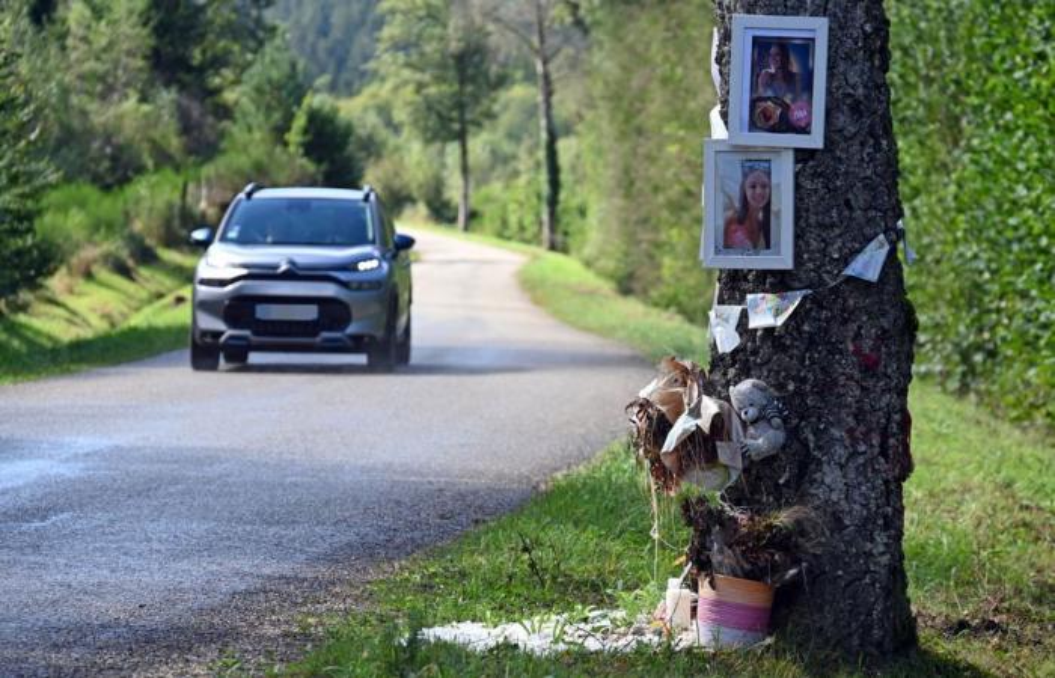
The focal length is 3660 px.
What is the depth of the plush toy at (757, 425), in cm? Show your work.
Edge pixels: (750, 378), (769, 457)
Actual size ≈ 26.3 cm
Size in pixels = √((769 - 750)² + (457 - 378)²) = 81 px
Distance = focal length × actual size / size in pixels = 3660 × 26.3 / 81 = 1188.4 cm
